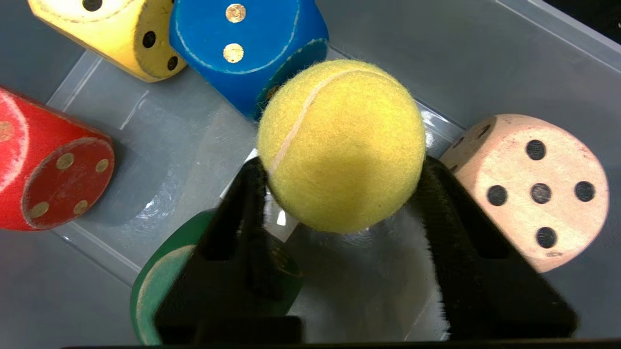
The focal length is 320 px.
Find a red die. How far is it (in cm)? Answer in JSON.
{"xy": [57, 155], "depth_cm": 12.2}
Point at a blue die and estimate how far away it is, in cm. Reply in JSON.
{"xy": [249, 41], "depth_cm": 12.1}
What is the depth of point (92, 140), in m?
0.136
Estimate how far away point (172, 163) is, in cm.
16.4
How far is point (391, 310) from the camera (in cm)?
16.3
